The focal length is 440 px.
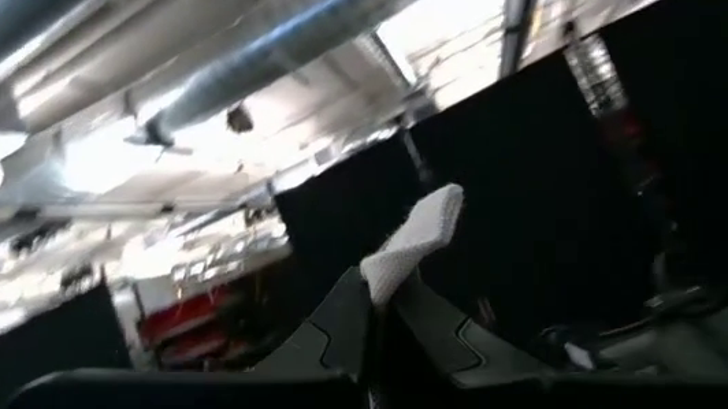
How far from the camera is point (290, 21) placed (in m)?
2.54

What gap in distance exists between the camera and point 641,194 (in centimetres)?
124.2

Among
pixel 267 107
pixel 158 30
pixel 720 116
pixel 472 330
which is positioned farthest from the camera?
pixel 267 107

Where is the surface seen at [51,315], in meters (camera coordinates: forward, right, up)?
(1.747, -1.296, -0.459)

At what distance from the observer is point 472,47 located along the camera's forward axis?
3226mm

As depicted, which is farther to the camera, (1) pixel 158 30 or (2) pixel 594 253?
(1) pixel 158 30

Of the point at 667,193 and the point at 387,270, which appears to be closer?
the point at 387,270

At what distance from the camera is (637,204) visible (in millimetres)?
1244

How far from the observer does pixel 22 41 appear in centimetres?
184.1

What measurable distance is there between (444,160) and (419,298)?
4.534ft

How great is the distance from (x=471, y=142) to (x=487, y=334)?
1.40 metres

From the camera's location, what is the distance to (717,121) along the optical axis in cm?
119.7

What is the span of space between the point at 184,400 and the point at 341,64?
3.17m

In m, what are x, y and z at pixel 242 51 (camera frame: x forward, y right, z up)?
(2.627, -0.732, 0.922)

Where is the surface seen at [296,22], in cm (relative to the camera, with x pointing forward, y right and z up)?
(255.3, -39.7, 105.6)

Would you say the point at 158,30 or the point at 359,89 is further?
the point at 359,89

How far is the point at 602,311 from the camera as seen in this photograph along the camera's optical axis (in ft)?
4.07

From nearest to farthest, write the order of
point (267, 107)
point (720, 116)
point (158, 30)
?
point (720, 116), point (158, 30), point (267, 107)

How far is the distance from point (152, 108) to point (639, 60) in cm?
268.2

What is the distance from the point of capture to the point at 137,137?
117.08 inches

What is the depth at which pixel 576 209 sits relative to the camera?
129.3 centimetres

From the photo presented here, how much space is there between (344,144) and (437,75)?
36.34 inches

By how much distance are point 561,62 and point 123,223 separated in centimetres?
363.2
